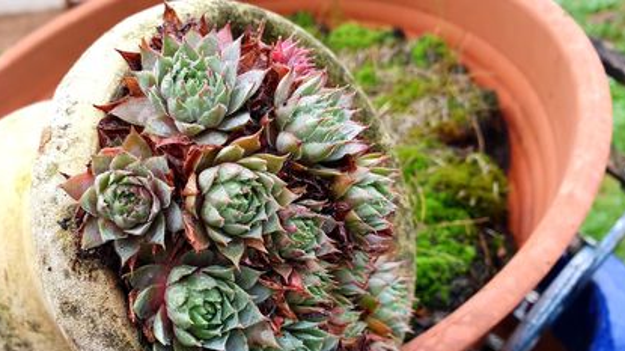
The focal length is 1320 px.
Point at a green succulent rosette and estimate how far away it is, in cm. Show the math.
Position in the image: (192, 88)
Opposite edges: (112, 113), (264, 70)
Size in pixels = √((264 - 112)² + (113 - 70)²) = 158 px
Actual size ≈ 5.8 cm
Distance = focal length · actual size / size in pixels = 1320 · 5.8 / 158 = 48.5 cm
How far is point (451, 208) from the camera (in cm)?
67.5
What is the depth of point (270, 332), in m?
0.483
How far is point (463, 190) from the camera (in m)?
0.675
